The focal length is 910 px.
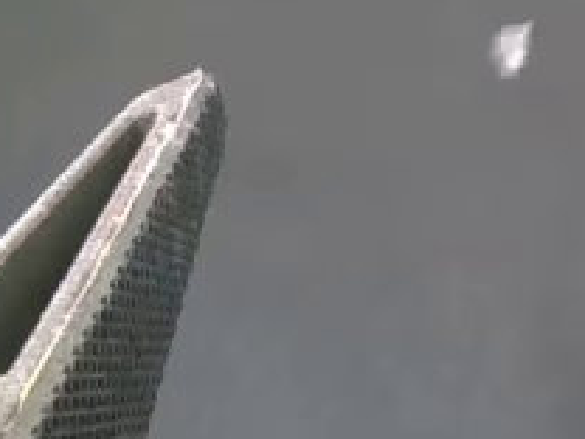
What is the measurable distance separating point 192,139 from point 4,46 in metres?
0.50

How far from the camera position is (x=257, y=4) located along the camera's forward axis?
0.55 m

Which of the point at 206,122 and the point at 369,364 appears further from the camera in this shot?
the point at 369,364

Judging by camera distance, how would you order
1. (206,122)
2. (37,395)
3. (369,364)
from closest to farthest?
1. (37,395)
2. (206,122)
3. (369,364)

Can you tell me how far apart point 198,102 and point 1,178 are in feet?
1.48

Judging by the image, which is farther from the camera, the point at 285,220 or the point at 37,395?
the point at 285,220

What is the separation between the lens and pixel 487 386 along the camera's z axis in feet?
1.43

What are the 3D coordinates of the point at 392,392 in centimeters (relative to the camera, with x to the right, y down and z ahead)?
(5.1, 8.6, 45.0)

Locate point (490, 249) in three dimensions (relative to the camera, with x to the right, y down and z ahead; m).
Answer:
(0.103, 0.015, 0.461)

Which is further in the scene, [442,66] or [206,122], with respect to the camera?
[442,66]

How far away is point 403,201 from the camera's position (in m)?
0.48

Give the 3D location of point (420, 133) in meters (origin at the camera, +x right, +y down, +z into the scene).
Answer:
(0.071, -0.047, 0.495)

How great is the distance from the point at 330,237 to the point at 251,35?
13.8 cm

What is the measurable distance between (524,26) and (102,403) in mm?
446

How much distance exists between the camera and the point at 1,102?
1.886ft

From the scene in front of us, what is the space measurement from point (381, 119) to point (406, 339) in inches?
4.92

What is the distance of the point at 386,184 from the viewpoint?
1.606ft

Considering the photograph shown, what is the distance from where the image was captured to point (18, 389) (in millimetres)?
87

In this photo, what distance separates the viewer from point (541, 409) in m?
0.43

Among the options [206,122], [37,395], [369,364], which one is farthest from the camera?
[369,364]

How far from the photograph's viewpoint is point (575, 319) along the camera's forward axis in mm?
436

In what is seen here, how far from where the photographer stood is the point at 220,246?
0.51m
